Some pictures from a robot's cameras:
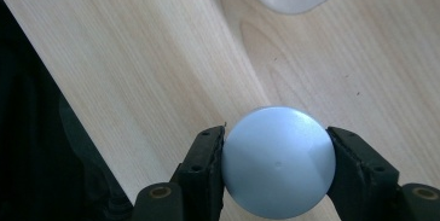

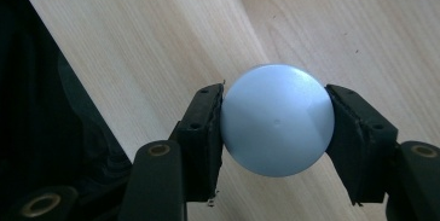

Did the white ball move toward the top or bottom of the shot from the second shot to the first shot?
Bottom.
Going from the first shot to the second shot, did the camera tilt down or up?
Down.
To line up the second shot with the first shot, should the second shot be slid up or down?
Down.
